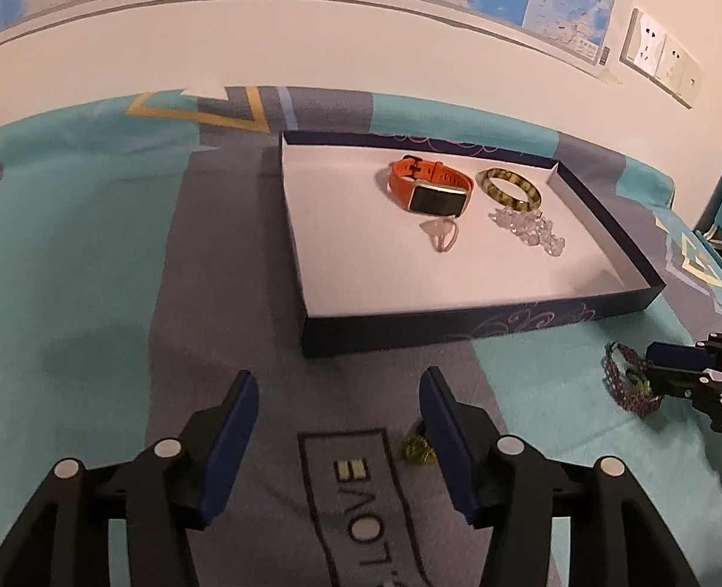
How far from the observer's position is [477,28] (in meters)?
0.293

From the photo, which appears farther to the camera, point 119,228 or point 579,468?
point 119,228

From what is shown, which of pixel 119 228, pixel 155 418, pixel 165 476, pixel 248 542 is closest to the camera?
pixel 165 476

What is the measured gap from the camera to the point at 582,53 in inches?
12.57

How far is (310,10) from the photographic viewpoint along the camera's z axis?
258mm

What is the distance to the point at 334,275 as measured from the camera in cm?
20.9

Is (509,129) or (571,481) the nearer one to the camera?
(571,481)

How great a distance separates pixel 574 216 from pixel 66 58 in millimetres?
543

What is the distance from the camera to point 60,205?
209mm

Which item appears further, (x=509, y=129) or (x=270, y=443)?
(x=509, y=129)

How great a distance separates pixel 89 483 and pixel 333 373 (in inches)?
4.79

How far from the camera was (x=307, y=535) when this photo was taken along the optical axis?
0.117 metres

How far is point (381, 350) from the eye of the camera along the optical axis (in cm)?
18.2

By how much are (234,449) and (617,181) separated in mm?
621

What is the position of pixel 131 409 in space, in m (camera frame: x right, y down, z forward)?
(-0.100, 0.053, 0.132)

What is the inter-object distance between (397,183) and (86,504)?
260mm

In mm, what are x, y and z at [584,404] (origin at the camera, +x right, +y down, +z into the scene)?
(133, 66, 180)

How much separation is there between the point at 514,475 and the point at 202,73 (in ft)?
1.224

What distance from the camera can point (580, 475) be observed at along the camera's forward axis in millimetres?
70

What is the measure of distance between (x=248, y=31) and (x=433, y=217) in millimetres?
240

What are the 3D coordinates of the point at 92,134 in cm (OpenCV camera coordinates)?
(-26.1, -15.6, 26.0)

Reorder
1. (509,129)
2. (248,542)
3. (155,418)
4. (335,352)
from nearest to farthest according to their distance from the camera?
(248,542) → (155,418) → (335,352) → (509,129)

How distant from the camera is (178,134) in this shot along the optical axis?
29.5cm
